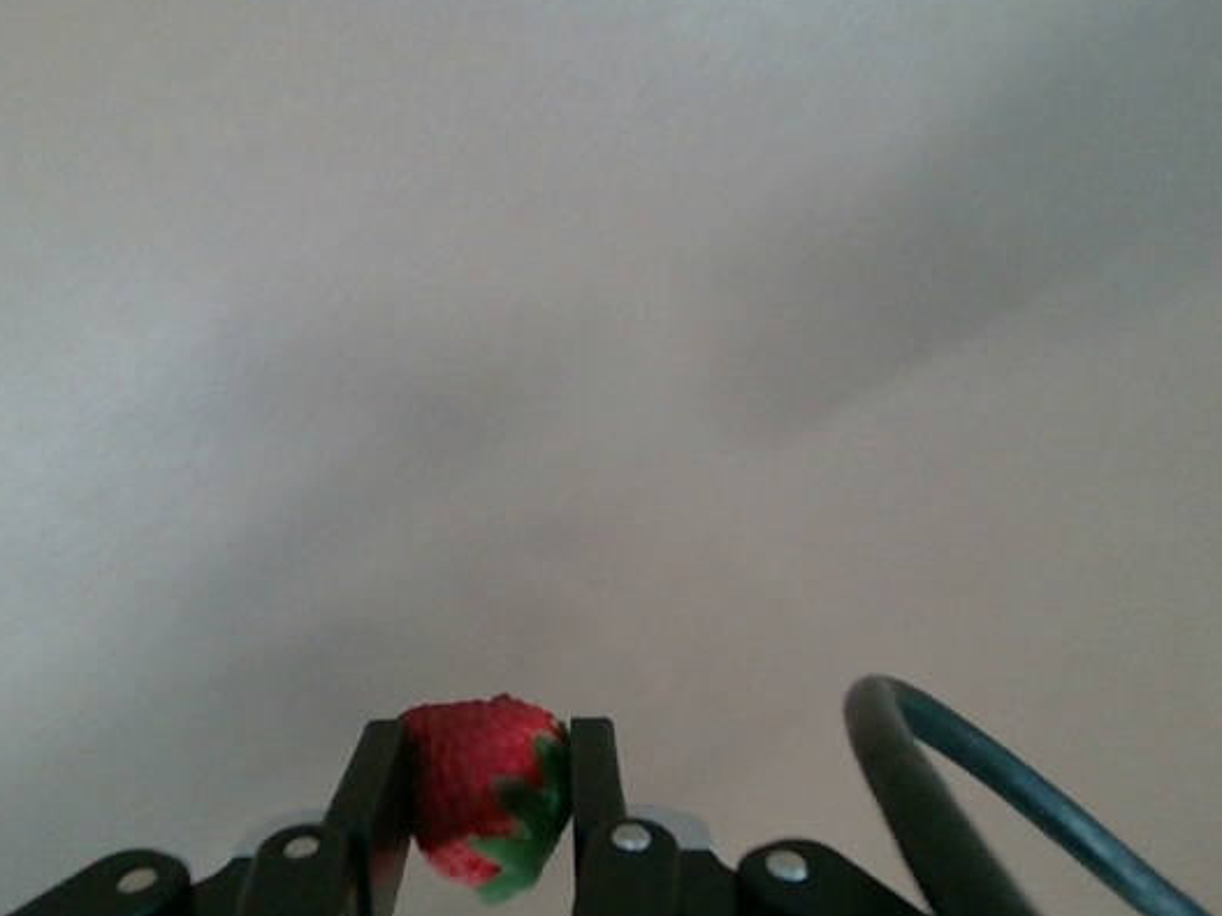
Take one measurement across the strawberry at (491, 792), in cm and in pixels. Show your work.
Real span ≈ 3.5 cm
Edges: (482, 701), (502, 901)
Span in pixels = sqrt((502 - 482)^2 + (901 - 701)^2) = 201 px
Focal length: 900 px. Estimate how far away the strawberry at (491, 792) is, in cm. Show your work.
Depth = focal length * real span / span in pixels = 900 * 3.5 / 201 = 15.7 cm
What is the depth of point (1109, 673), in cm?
32.7
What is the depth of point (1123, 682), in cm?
32.8
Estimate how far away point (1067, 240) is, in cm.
28.4
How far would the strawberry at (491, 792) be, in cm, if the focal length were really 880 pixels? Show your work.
Depth = focal length * real span / span in pixels = 880 * 3.5 / 201 = 15.3 cm
